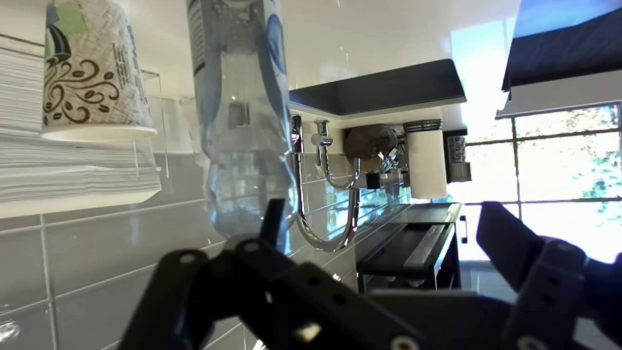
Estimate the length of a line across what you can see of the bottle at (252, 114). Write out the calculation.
Actual size ≈ 5.1 cm
Opposite edges: (199, 119), (288, 111)
Apparent size = sqrt((288 - 199)^2 + (119 - 111)^2) = 89 px
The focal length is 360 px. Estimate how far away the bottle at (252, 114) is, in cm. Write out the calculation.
Depth = focal length * actual size / apparent size = 360 * 5.1 / 89 = 20.6 cm
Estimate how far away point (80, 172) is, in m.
0.419
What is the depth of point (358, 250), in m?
1.684
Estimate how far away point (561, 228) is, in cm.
438.1
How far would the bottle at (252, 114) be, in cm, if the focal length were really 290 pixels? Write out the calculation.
Depth = focal length * actual size / apparent size = 290 * 5.1 / 89 = 16.6 cm
